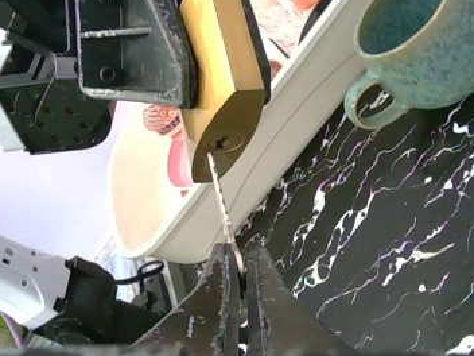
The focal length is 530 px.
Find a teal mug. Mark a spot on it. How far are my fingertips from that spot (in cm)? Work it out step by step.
Where the fingertips would meet: pixel (244, 251), depth: about 14.9 cm
Teal mug: pixel (431, 34), depth: about 37.4 cm
Ahead = object depth - fingertip depth = 37.4 - 14.9 = 22.5 cm
Right of the fingertips: about 13.1 cm
Down from the fingertips: about -12.5 cm
Total distance = sqrt(ahead^2 + right^2 + down^2) = sqrt(22.5^2 + 13.1^2 + (-12.5)^2) = 28.9 cm
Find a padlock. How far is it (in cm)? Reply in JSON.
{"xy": [222, 122], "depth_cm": 14.8}
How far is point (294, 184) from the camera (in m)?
0.563
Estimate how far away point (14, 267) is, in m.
0.498
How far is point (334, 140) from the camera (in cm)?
54.2
